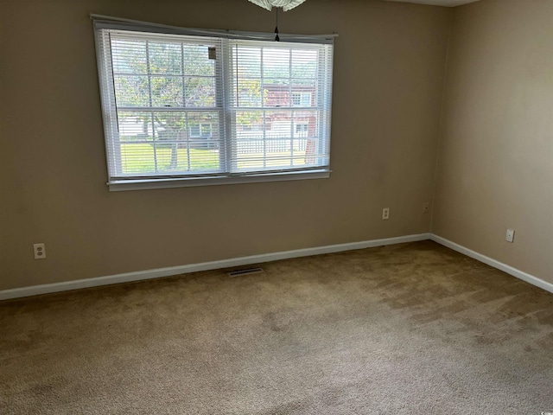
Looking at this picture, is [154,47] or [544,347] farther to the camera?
[154,47]

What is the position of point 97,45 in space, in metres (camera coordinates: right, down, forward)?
(-1.30, -1.18, 2.93)

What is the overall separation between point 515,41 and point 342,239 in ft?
7.41

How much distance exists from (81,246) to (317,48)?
2596 mm

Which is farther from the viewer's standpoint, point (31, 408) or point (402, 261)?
point (402, 261)

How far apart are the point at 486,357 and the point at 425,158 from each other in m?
2.34

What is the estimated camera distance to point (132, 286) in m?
3.30

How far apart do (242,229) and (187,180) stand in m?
0.68

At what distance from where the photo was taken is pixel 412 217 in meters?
4.34

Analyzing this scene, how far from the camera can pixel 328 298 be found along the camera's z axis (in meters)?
3.10

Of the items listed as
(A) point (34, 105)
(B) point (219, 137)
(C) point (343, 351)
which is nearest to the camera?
(C) point (343, 351)

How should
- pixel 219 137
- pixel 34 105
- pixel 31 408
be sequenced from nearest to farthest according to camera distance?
pixel 31 408, pixel 34 105, pixel 219 137

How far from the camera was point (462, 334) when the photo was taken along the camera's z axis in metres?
2.61

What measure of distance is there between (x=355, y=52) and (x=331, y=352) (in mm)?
2632

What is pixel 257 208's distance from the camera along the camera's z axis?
3.69 meters

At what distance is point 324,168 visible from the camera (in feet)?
12.6

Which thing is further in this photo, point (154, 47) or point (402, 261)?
point (402, 261)

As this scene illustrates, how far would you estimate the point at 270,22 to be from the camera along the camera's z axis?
3340 millimetres

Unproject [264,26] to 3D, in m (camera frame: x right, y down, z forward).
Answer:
(-0.10, -1.50, 3.33)

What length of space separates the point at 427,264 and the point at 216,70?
8.39 ft

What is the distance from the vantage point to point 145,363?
91.4 inches

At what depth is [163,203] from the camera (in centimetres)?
337

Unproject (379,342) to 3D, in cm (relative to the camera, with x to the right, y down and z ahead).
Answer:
(65, 85, 252)
